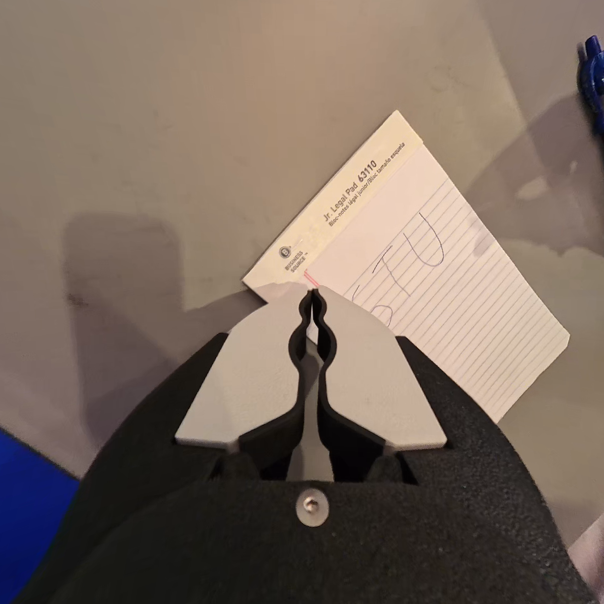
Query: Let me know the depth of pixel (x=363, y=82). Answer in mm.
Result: 155 millimeters.
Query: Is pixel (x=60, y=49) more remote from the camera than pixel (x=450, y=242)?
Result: No.
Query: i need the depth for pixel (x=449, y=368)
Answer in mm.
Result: 189 millimeters.
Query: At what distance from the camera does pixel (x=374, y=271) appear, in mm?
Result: 170 millimeters.
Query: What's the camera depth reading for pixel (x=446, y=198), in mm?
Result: 172 millimeters.
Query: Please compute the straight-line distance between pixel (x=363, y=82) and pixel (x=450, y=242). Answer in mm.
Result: 104 millimeters.
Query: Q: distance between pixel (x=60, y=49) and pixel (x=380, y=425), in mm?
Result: 195 millimeters.
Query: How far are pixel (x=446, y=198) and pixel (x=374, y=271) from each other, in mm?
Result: 64 millimeters.
